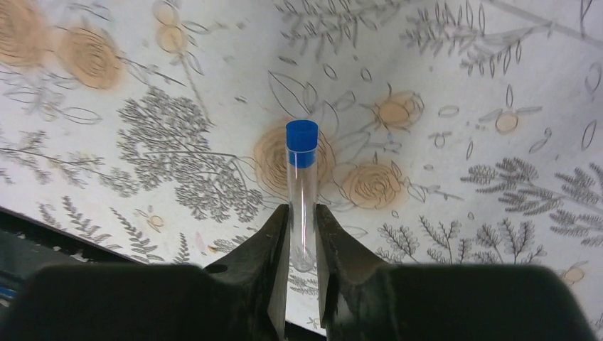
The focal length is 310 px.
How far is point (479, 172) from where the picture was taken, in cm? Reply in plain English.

It's about 14.4 cm away.

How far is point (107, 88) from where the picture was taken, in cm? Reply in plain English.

It's about 14.7 cm away.

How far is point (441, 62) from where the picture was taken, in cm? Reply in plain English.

It's about 12.6 cm away.

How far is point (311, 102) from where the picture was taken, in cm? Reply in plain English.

It's about 13.9 cm away.

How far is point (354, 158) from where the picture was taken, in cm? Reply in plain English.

It's about 14.8 cm away.

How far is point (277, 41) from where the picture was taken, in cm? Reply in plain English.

It's about 12.9 cm away.

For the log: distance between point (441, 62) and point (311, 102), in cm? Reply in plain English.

Estimated: 5.6 cm.

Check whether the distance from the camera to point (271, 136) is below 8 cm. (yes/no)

no

